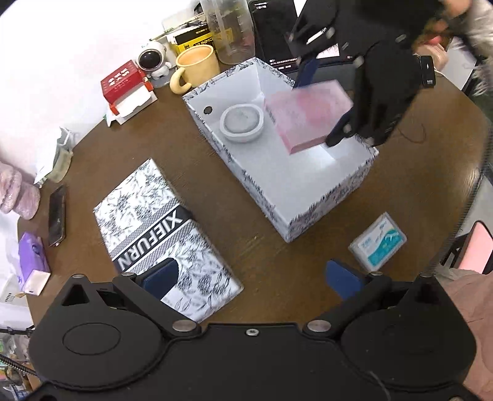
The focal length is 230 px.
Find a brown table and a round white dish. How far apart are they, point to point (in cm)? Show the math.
Brown table: pixel (277, 278), depth ~ 31.9 cm
Round white dish: pixel (242, 123), depth ~ 39.0 cm
Difference across the image ~ 25.3 cm
Depth difference = 39.0 - 31.9 = 7.1 cm
Distance = sqrt(difference across the image**2 + depth difference**2) = sqrt(25.3**2 + 7.1**2) = 26.3 cm
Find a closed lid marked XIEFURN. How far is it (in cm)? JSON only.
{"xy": [160, 231], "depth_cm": 33.1}
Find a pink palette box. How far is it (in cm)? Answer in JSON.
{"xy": [308, 116], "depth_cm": 21.5}
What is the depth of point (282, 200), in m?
0.36
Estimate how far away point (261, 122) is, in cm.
38.4
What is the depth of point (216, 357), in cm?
4.7
